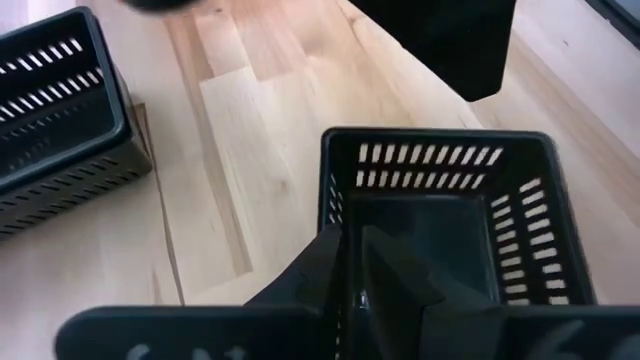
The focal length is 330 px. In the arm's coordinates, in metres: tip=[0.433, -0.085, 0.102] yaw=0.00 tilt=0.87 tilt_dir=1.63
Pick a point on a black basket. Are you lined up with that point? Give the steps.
Black basket: at (65, 164)
Going straight down, the gripper lands at: (353, 298)
Error right in the picture ≈ -0.167 m
Error up in the picture ≈ 0.067 m
Picture right, in the arm's axes = (cos(yaw), sin(yaw)) = (cos(0.00), sin(0.00)) = (1.000, 0.000)
Picture up, in the arm's axes = (-sin(yaw), cos(yaw)) = (0.000, 1.000)
Move = error right * picture right + error up * picture up = -0.167 * (1.000, 0.000) + 0.067 * (0.000, 1.000) = (-0.167, 0.067) m
Goal = tip + move = (0.433, -0.085) + (-0.167, 0.067) = (0.266, -0.018) m
Distance to move = sqrt((-0.167)^2 + 0.067^2) = 0.180 m
Lined up (within 0.02 m)? 0.180 >= 0.02, so no
